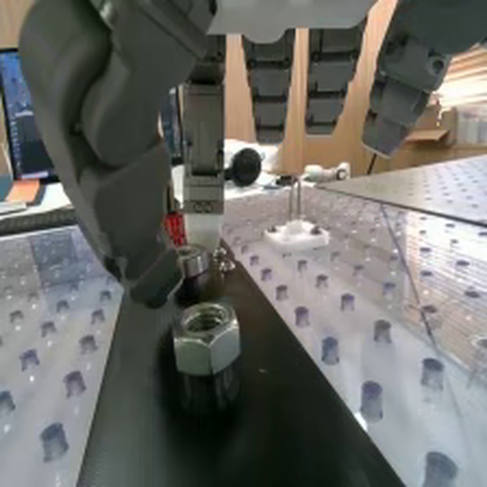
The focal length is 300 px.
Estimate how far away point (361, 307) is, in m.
0.138
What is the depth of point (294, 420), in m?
0.079
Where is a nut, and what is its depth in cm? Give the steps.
Position in the image: (207, 338)
Edges: (175, 339), (238, 339)
Size in pixels = 238 - 175 = 63 px
Actual size ~ 1.8 cm
Depth = focal length * actual size / size in pixels = 300 * 1.8 / 63 = 8.6 cm
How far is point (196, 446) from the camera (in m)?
0.075
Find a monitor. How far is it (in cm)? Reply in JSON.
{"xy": [29, 157], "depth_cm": 93.6}
